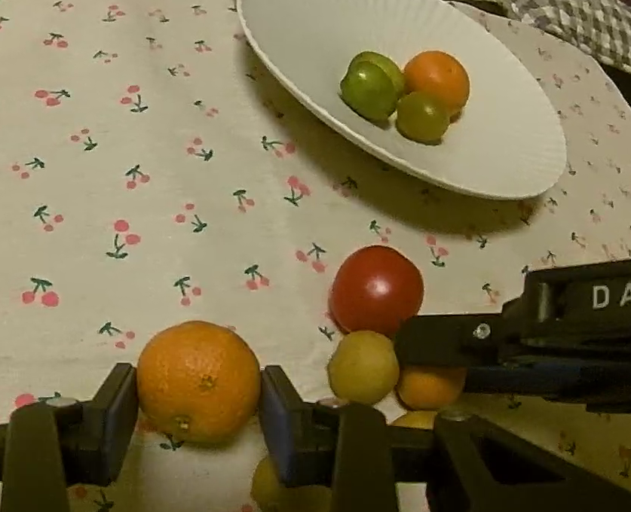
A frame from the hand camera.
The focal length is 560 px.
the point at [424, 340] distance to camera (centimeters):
18.6
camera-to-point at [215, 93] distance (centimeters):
28.4
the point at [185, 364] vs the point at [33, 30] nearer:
point at [185, 364]
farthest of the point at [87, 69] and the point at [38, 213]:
point at [87, 69]
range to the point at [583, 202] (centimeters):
36.5
